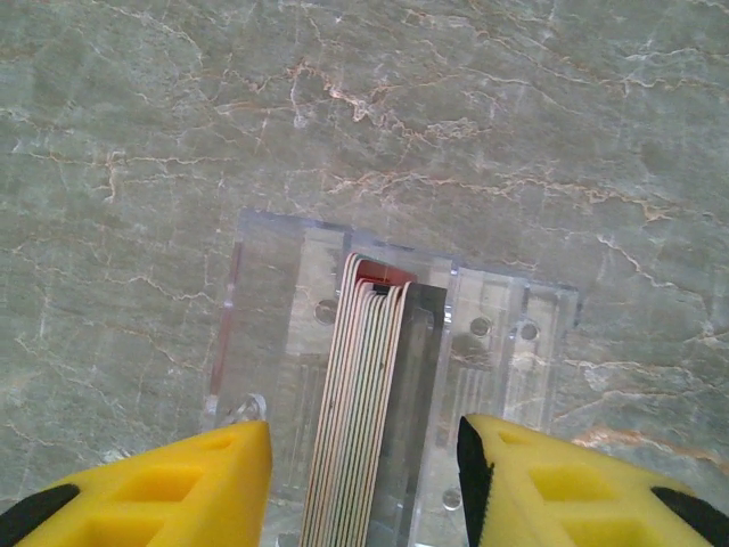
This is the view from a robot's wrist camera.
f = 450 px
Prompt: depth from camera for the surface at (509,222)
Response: 18.2cm

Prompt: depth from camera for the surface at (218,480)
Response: 6.6cm

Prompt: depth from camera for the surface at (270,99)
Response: 18.9cm

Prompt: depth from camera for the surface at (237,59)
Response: 19.0cm

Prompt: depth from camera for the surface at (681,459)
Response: 17.6cm

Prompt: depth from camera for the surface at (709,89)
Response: 17.9cm

